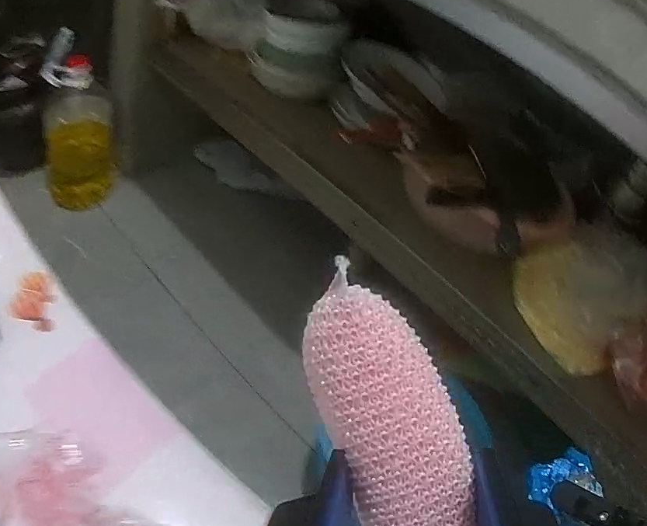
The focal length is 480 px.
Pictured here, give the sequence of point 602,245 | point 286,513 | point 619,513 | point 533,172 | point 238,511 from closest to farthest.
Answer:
1. point 286,513
2. point 619,513
3. point 238,511
4. point 602,245
5. point 533,172

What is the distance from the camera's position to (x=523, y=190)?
23.90 inches

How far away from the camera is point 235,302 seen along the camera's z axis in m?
0.953

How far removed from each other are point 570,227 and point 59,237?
99.7 centimetres

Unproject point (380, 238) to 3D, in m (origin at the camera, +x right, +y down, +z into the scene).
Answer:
(0.077, -0.034, 0.653)

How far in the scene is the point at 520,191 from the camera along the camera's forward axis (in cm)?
59.8

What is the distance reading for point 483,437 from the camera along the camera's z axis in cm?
62.1

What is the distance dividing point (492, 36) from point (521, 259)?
0.338 m

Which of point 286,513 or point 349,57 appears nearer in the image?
point 286,513

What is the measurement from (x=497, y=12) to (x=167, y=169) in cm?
98.0

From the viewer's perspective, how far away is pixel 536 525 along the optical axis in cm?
7.5

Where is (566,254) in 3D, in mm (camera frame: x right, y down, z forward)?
(318, -20, 575)

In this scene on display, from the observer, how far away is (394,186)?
2.319 feet

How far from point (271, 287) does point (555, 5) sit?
2.598 feet

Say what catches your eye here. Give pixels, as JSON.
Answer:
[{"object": "clear pink wrapper", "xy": [47, 482]}, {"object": "pink mesh scouring sponge", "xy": [389, 444]}]

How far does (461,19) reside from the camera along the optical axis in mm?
405

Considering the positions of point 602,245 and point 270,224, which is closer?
point 602,245

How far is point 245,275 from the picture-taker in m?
1.003
